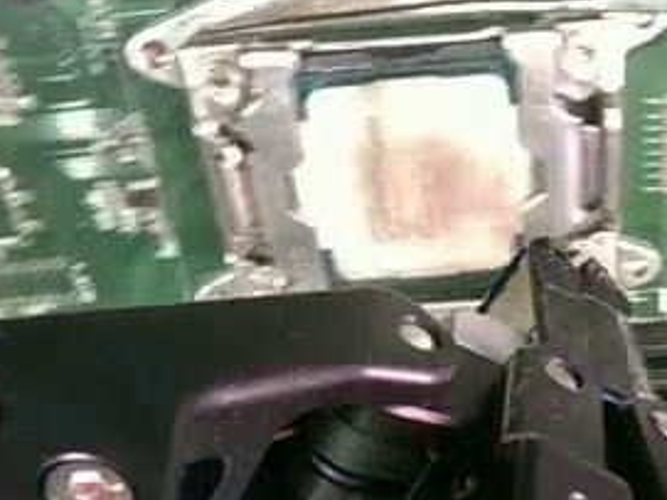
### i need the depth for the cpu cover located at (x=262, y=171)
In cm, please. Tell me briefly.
Depth: 20.3 cm.

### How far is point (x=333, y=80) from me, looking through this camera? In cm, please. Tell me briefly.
19.2 cm, roughly.

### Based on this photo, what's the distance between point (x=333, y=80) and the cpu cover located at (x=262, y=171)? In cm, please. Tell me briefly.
~2.4 cm

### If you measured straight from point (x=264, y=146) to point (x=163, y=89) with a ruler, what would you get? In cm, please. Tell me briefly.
Roughly 2.2 cm in a straight line.

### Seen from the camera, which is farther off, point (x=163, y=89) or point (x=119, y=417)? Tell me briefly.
Point (x=163, y=89) is farther.

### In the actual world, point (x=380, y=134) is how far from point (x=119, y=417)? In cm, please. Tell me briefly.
Roughly 12.3 cm.

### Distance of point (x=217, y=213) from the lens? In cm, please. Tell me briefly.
The camera is 21.1 cm from point (x=217, y=213).

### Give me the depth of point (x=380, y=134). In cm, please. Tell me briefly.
Around 19.5 cm.

